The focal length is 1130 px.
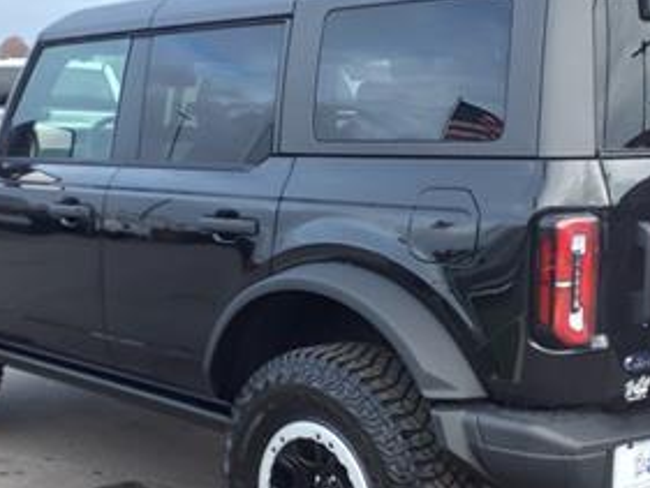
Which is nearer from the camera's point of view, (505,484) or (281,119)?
(505,484)

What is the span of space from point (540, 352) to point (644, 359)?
0.34 metres

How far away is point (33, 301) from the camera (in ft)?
14.8

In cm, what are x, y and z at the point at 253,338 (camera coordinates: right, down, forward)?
(-24, 31, 369)

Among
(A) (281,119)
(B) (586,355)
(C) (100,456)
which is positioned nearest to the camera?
(B) (586,355)

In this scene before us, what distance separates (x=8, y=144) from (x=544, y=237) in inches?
107

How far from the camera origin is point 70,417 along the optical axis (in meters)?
5.68

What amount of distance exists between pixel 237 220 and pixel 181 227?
30cm

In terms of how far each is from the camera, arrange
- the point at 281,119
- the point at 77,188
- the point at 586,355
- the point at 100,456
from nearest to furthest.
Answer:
the point at 586,355 → the point at 281,119 → the point at 77,188 → the point at 100,456

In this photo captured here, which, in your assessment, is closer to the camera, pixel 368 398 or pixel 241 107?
pixel 368 398

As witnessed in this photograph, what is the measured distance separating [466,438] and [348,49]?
124 centimetres

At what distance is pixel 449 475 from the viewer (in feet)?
9.84

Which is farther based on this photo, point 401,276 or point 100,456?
point 100,456

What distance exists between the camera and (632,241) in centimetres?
287

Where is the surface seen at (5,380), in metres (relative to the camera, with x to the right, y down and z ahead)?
(-1.83, 0.78, 6.41)

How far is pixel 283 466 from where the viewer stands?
11.0 feet

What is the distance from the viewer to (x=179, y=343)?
391cm

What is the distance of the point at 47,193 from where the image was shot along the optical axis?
14.4 feet

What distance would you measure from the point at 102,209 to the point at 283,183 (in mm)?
948

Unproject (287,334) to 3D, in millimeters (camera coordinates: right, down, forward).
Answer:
(-121, 295, 3666)

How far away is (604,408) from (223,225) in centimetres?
136

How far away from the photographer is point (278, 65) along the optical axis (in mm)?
3610

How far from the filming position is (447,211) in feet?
9.67
